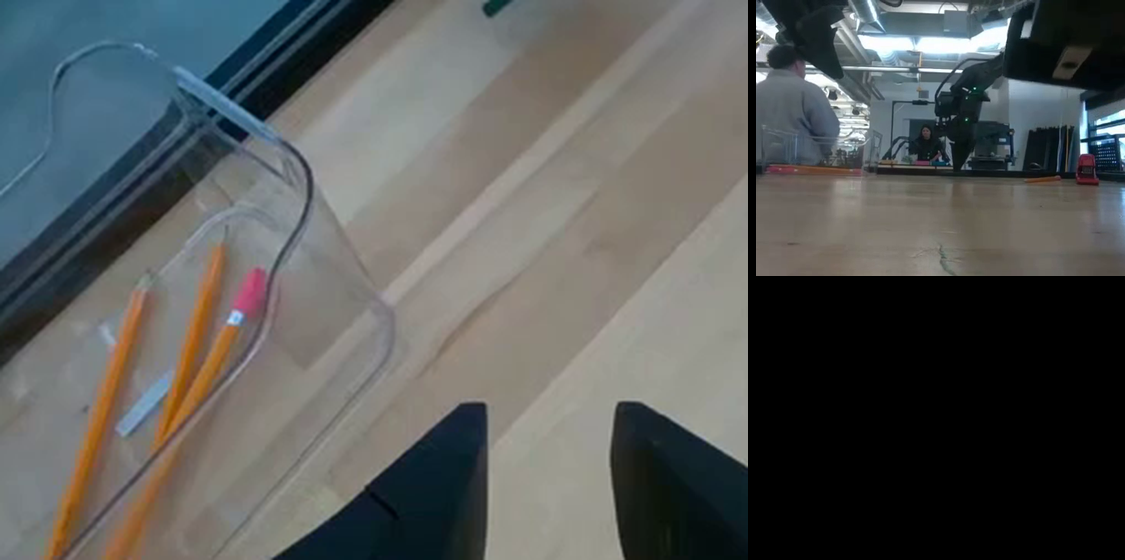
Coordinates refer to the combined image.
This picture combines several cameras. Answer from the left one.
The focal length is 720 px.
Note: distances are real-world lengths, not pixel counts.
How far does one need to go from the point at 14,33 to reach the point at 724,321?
8.635ft

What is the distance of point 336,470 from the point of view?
0.315m

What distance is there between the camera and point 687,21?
1.163 feet

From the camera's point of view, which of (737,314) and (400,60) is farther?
(400,60)

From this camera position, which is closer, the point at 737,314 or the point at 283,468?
the point at 737,314

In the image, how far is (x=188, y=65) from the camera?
2054mm

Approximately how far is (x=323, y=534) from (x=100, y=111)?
41.4 cm

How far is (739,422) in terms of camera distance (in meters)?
0.254

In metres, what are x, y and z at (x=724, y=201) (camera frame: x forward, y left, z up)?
(0.299, -0.155, 0.035)

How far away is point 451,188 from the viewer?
0.363 m

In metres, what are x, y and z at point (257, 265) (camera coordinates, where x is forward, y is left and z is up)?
(0.388, 0.059, 0.007)

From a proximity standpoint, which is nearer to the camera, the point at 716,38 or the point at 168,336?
the point at 716,38

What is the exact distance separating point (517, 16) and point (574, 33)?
0.038 meters

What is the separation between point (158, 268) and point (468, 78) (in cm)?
19.9

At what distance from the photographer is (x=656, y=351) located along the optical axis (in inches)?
11.04

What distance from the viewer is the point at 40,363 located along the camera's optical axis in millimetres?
415

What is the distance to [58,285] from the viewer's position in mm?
427

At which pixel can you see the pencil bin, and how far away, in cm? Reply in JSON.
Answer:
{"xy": [289, 194], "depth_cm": 40.3}
